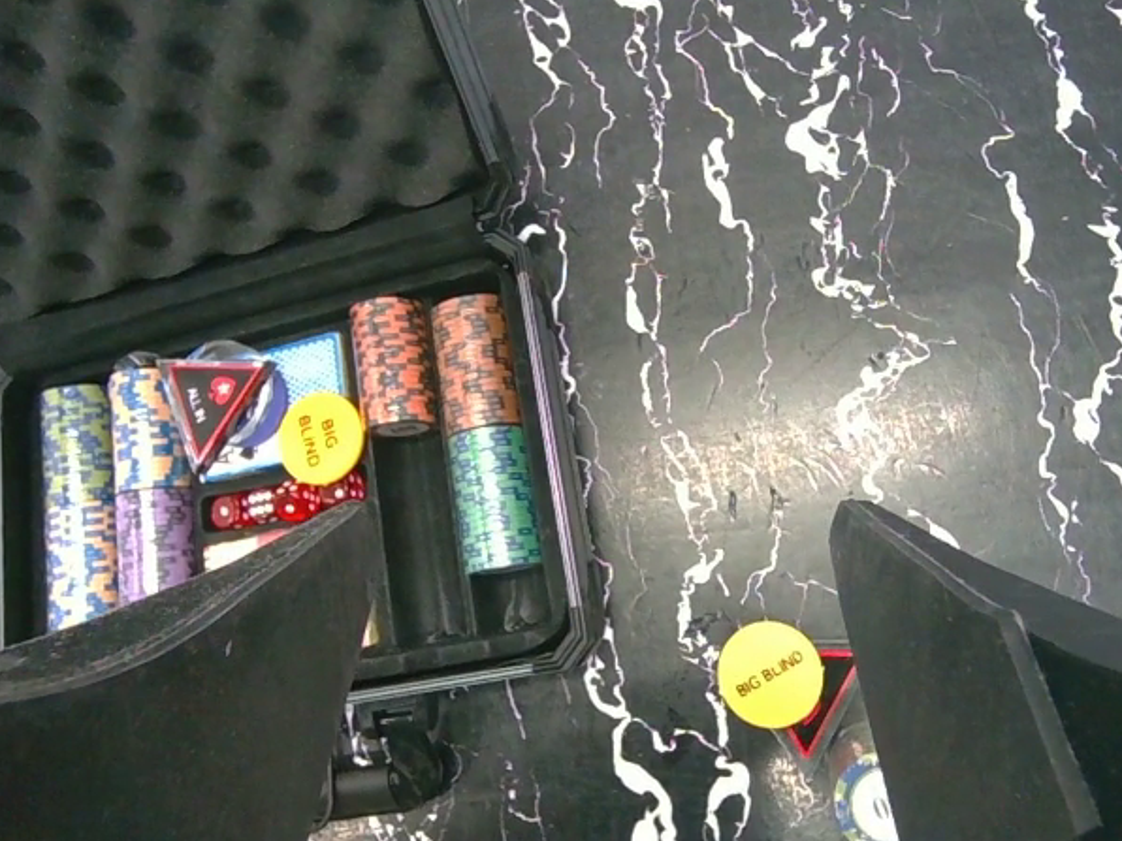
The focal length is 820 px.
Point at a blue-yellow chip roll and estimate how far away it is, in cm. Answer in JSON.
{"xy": [72, 405], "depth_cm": 45.0}
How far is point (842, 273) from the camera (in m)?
0.418
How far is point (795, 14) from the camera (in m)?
0.448
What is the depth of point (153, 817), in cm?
7.7
